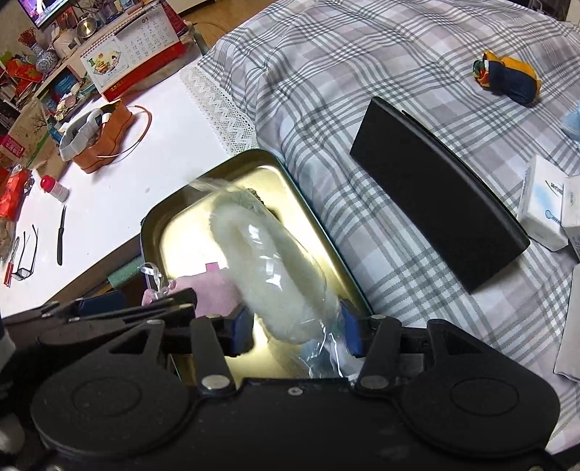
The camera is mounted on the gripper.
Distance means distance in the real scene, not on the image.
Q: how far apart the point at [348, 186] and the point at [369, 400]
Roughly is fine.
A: approximately 21 centimeters
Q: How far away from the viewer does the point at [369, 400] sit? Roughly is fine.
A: approximately 5 centimeters
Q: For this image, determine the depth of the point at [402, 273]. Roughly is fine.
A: approximately 20 centimeters
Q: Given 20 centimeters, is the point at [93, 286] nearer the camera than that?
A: no
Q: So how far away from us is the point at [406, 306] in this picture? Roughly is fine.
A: approximately 20 centimeters
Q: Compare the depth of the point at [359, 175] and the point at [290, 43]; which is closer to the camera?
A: the point at [359, 175]
